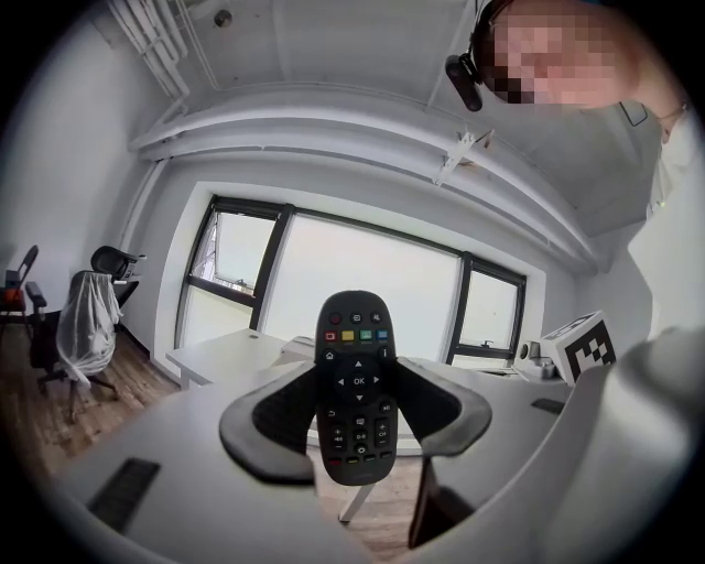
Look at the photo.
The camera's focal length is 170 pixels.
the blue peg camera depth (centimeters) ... not in the image
the spot at <339, 389> depth from viewpoint (centimeters) ... 8
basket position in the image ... not visible
black plastic remote control (x, y) ... <356, 386>
